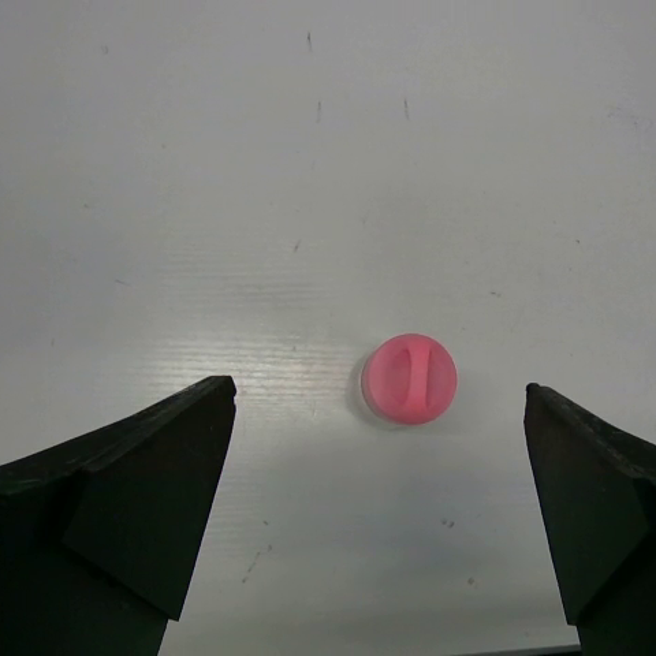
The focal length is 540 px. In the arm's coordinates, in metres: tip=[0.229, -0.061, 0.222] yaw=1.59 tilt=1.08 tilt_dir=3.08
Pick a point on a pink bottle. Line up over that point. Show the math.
Pink bottle: at (410, 379)
Going straight down, the gripper lands at: (340, 418)
Error right in the image ≈ 0.024 m
Error up in the image ≈ 0.014 m
Image right, in the arm's axes = (cos(yaw), sin(yaw)) = (cos(1.59), sin(1.59)) = (-0.019, 1.000)
Image up, in the arm's axes = (-sin(yaw), cos(yaw)) = (-1.000, -0.019)
Move = error right × image right + error up × image up = 0.024 × (-0.019, 1.000) + 0.014 × (-1.000, -0.019) = (-0.014, 0.024) m
New position = tip + move = (0.229, -0.061) + (-0.014, 0.024) = (0.215, -0.037) m
Distance to move = √((-0.014)² + 0.024²) = 0.028 m
Lined up to begin with (within 0.02 m)? 0.028 ≥ 0.02, so no
